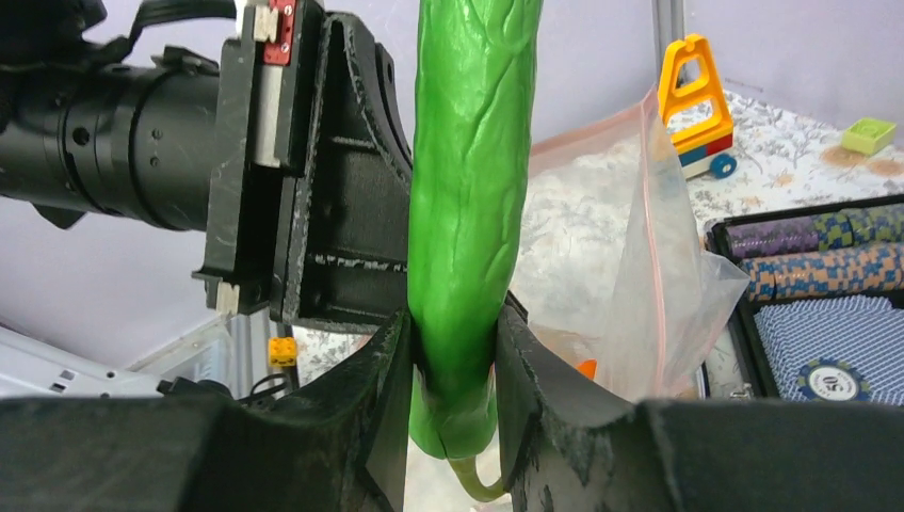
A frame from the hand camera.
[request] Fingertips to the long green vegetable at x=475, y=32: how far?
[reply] 3.3 in, roughly.
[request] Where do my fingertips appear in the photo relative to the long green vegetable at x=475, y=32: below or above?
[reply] In the photo, the fingertips are below the long green vegetable at x=475, y=32.
